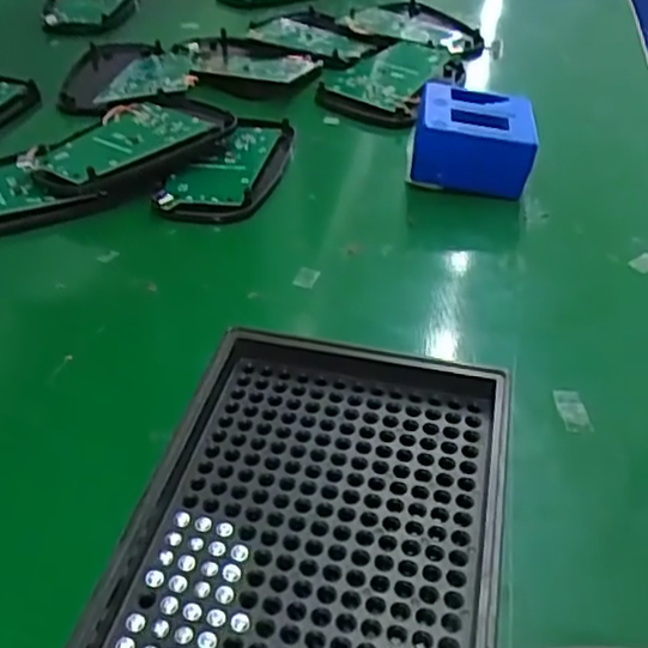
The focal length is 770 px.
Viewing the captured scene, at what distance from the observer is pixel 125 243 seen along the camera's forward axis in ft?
1.065

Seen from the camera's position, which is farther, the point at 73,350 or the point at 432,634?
the point at 73,350

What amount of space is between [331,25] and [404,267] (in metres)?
0.265

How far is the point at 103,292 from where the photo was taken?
0.986 feet

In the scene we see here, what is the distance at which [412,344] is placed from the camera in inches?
11.12

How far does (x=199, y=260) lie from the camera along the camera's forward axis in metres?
0.319

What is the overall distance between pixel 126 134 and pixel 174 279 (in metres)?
0.104

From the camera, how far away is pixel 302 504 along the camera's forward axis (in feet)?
0.680

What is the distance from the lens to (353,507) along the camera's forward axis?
20.6cm

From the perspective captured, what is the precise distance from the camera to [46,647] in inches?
7.52

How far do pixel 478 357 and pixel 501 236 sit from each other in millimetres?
82

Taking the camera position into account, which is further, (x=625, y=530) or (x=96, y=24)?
(x=96, y=24)

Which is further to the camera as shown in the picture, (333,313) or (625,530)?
(333,313)

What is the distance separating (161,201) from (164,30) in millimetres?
249

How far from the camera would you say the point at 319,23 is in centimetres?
52.1

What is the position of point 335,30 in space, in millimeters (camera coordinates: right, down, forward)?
(8, -193, 506)

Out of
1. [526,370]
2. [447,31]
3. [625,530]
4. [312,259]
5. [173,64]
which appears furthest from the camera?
[447,31]

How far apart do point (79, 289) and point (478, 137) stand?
0.183m

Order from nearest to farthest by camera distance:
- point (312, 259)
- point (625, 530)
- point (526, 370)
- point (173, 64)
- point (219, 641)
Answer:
point (219, 641)
point (625, 530)
point (526, 370)
point (312, 259)
point (173, 64)

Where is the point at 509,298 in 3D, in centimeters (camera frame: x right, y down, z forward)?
(7.2, -1.0, 30.1)

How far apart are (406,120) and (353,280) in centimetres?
14.1

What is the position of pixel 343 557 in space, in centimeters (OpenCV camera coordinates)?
(0.5, 5.9, 19.5)

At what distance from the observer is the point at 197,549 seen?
7.73 inches
